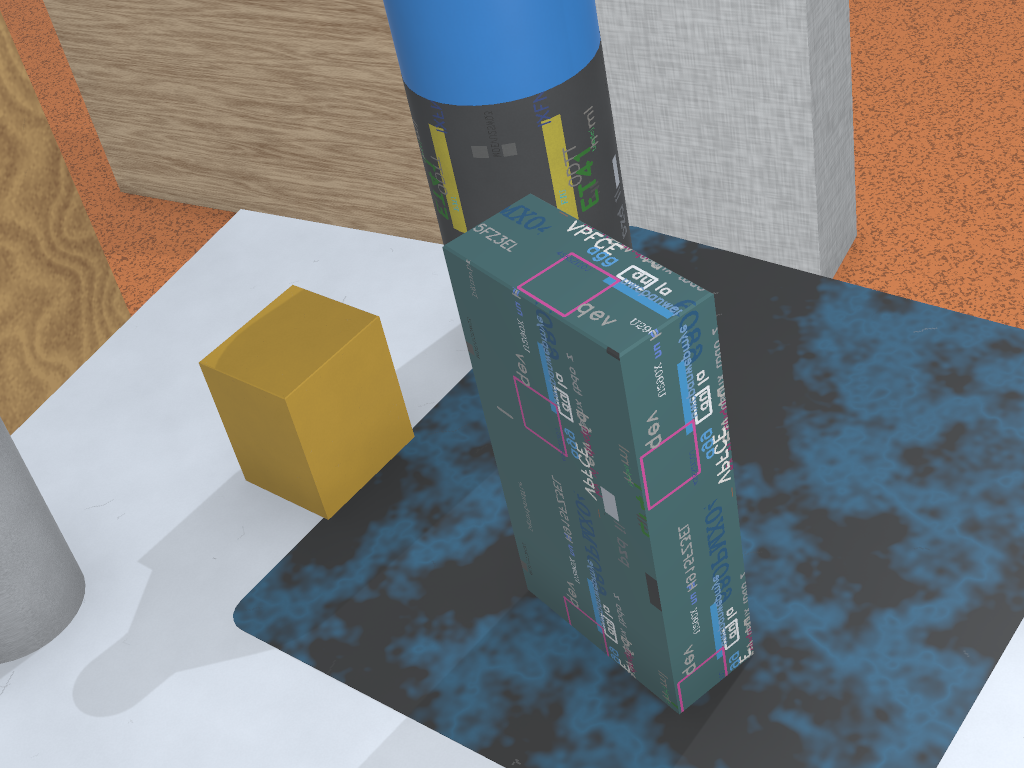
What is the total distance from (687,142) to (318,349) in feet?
4.886

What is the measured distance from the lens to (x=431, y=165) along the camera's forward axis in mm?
673

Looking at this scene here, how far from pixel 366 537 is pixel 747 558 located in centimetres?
16.8

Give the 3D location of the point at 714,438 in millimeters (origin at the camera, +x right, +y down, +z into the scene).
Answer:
(67, 18, 509)

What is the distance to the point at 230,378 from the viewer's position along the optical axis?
0.658 meters

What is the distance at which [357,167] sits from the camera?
7.774ft

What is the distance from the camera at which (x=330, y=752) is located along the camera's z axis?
58.9cm

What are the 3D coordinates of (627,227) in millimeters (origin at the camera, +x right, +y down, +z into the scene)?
(54, -73, 714)

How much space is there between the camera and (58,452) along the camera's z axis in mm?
756

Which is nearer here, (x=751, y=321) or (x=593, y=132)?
(x=593, y=132)

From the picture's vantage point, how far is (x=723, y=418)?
0.507 meters

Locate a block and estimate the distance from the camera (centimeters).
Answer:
[309, 399], 65.1 centimeters

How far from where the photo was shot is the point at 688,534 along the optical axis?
1.719ft

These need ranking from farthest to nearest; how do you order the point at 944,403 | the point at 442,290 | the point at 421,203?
the point at 421,203 > the point at 442,290 > the point at 944,403

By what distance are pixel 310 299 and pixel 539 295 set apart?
224 mm

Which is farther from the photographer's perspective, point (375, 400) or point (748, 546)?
point (375, 400)

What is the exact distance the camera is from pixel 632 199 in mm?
2194

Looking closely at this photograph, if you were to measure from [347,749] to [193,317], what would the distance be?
314 millimetres
